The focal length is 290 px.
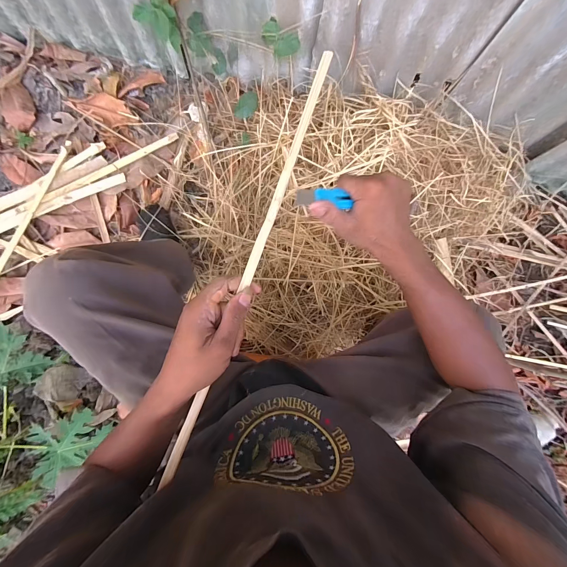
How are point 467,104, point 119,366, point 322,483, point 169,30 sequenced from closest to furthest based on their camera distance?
point 322,483 → point 119,366 → point 169,30 → point 467,104

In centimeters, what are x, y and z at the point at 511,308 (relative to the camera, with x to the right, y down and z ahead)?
(67.3, 7.5, 86.0)

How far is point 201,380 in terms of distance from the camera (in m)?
0.276

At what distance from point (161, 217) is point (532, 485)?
2.710ft

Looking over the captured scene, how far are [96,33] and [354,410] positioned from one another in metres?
1.116

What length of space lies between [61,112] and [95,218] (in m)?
0.319

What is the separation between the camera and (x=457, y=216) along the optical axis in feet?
2.405

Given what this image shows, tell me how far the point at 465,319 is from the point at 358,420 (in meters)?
0.214

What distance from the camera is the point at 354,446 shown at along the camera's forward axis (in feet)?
1.306

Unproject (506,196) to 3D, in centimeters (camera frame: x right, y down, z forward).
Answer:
(59.1, -23.1, 77.3)

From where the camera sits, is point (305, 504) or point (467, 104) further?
point (467, 104)

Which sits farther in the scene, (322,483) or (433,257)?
(433,257)

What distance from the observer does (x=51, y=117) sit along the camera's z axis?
0.822 meters

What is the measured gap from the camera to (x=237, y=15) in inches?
27.28

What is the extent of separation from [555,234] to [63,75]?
60.97 inches

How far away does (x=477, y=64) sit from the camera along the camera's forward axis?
660 millimetres

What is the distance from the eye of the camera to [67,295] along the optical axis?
35.2cm

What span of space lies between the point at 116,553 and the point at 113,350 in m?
0.230

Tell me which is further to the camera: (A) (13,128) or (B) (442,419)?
(A) (13,128)

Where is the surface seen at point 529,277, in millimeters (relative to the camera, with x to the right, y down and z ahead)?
(769, -19, 910)

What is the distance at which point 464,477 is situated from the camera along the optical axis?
283 millimetres

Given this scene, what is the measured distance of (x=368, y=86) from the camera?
0.747m

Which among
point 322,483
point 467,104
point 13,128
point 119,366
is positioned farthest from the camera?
point 13,128
